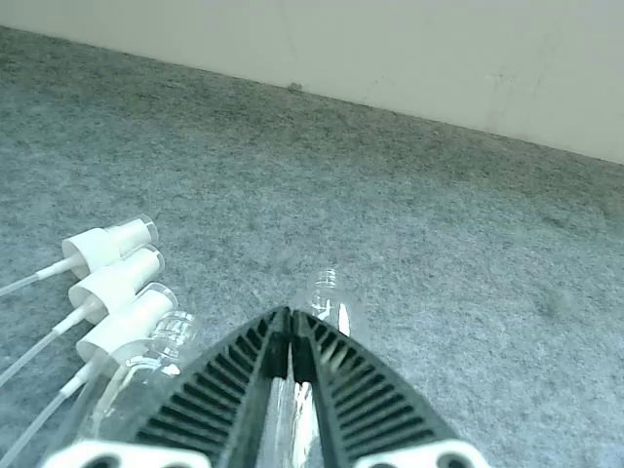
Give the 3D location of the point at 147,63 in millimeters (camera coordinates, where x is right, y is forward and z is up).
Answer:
(-152, 382, 148)

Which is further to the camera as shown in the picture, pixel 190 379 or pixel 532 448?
pixel 532 448

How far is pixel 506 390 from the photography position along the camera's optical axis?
22.5 centimetres

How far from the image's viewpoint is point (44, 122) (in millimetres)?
294

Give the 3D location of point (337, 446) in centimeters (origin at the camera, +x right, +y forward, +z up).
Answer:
(0.3, 8.0, -3.8)

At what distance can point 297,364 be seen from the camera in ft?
0.382

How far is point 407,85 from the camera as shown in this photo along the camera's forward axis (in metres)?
0.411

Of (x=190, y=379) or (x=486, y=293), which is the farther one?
(x=486, y=293)

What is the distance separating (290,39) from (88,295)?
0.284m

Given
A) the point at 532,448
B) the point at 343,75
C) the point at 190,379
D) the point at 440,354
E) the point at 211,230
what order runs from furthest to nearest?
the point at 343,75, the point at 211,230, the point at 440,354, the point at 532,448, the point at 190,379

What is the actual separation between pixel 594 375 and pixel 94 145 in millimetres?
334

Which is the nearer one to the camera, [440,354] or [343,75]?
[440,354]

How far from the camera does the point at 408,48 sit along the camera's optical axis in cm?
38.8

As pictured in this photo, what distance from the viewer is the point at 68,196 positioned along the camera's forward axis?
0.827 ft

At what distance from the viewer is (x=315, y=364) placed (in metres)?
0.103

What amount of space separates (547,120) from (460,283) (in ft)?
0.831

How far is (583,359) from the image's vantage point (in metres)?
0.252

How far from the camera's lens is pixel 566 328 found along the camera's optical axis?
0.268 m

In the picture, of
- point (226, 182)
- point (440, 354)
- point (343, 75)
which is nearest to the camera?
point (440, 354)

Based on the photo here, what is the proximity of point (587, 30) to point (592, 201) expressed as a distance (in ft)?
0.480

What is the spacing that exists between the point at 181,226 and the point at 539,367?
0.215 m

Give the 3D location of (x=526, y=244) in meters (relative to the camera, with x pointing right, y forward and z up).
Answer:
(0.148, 0.319, -0.007)

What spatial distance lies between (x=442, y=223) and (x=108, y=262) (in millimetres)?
215
